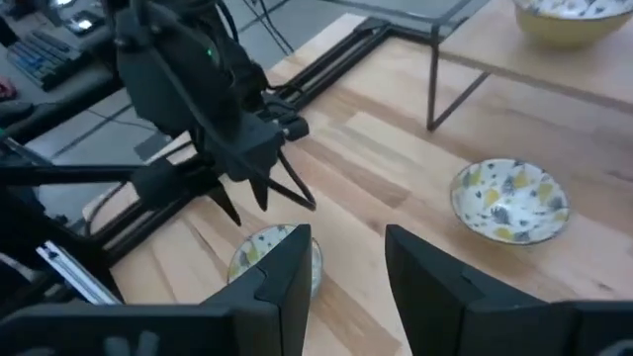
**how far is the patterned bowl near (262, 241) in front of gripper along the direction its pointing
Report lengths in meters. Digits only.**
0.278

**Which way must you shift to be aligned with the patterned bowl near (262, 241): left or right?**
left

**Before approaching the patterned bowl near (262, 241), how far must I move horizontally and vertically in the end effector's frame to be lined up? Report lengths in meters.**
left: 0.085 and down: 0.174

